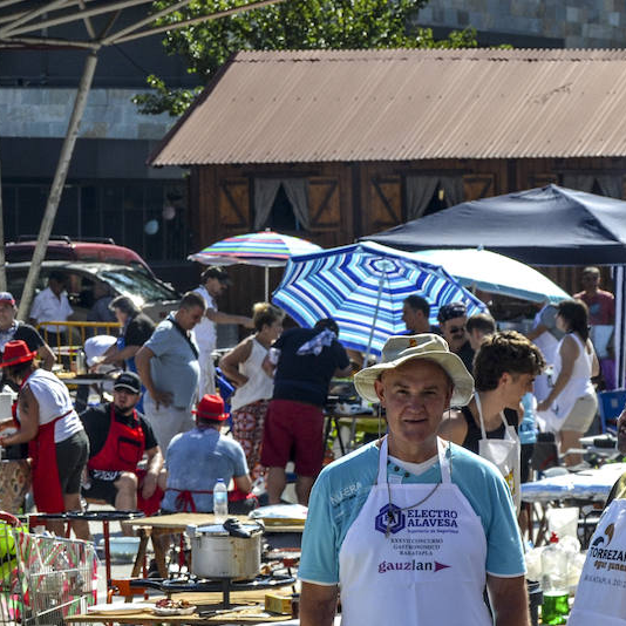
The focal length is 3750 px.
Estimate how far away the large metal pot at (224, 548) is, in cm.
1598.9
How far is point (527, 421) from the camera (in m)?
27.859
